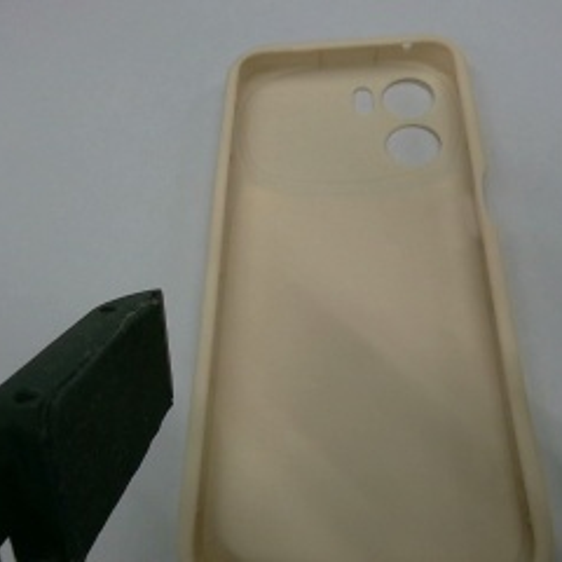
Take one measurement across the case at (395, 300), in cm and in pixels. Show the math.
Real size ≈ 8.2 cm
Edge pixels: (204, 300), (504, 300)
Apparent size = 504 - 204 = 300 px
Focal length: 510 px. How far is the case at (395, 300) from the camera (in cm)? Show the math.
Depth = focal length · real size / apparent size = 510 · 8.2 / 300 = 13.9 cm
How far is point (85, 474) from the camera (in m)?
0.066
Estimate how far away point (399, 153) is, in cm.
16.6
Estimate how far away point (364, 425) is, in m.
0.127
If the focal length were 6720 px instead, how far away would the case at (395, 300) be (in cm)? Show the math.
Depth = focal length · real size / apparent size = 6720 · 8.2 / 300 = 183.7 cm
